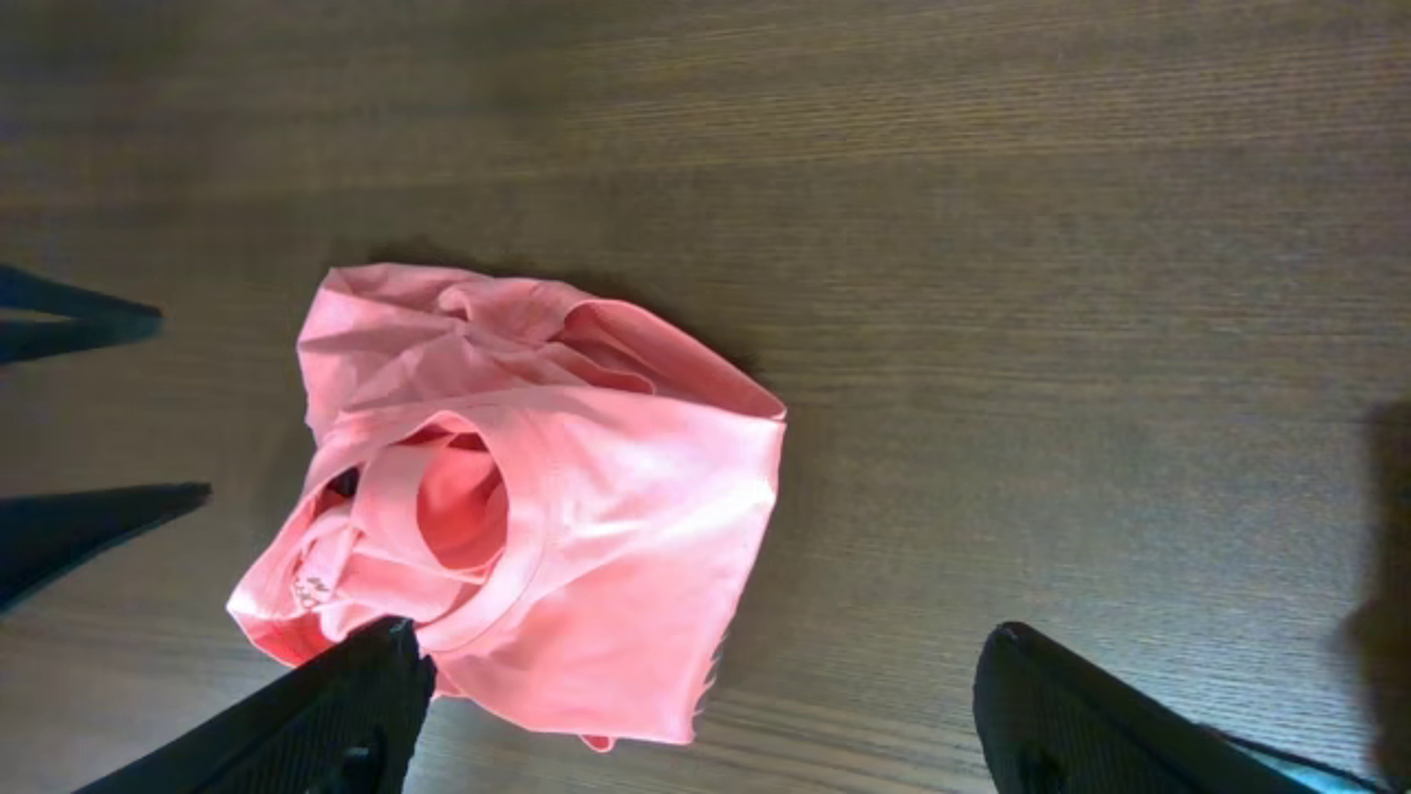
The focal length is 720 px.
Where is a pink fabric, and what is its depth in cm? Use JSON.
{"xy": [556, 440], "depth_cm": 25.1}
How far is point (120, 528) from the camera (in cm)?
22.6
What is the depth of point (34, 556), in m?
0.213
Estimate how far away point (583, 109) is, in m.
0.334
